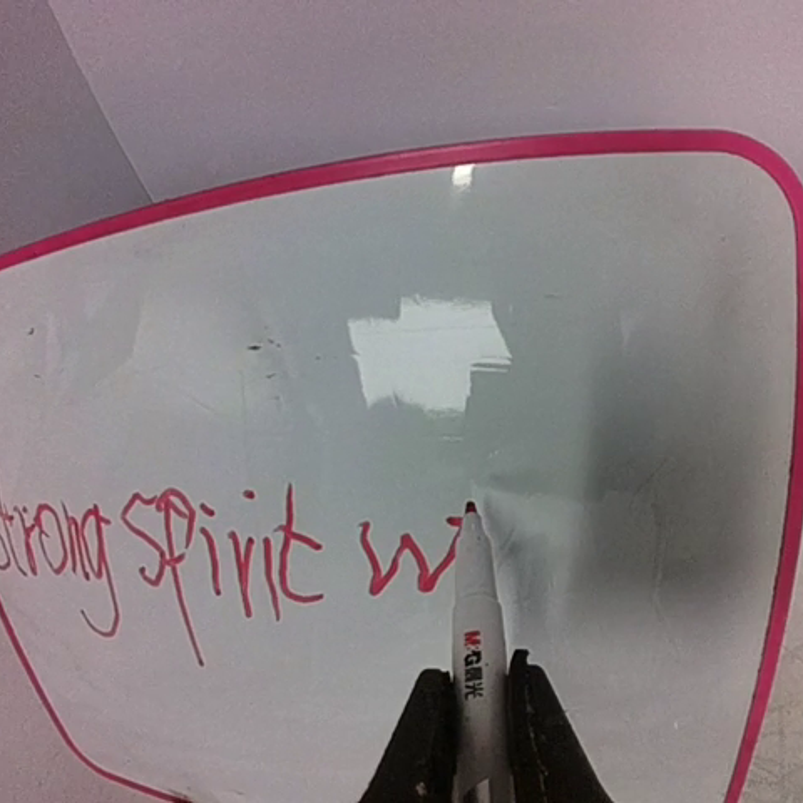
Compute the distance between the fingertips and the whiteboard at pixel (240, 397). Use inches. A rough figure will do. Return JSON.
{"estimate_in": 5}

